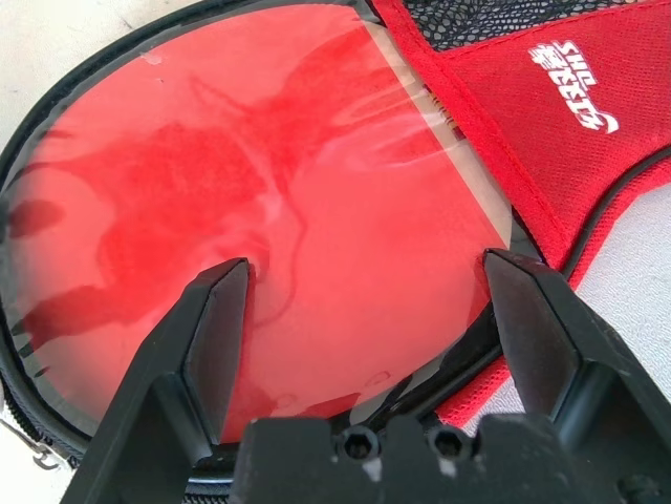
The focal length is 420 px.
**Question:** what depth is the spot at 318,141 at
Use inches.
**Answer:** 5.9 inches

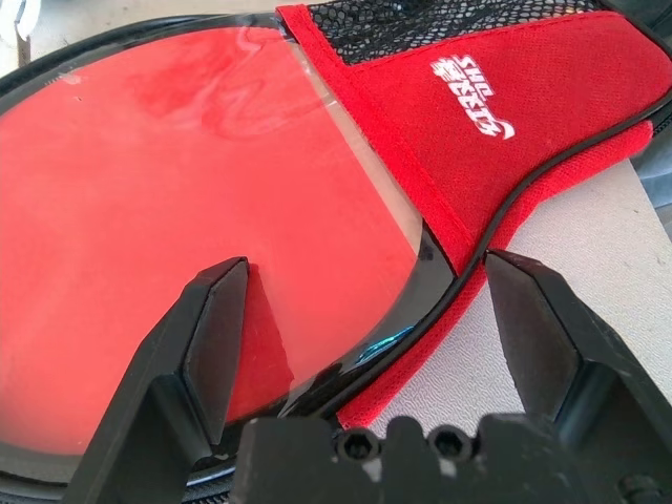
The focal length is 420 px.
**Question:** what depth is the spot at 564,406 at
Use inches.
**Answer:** 3.1 inches

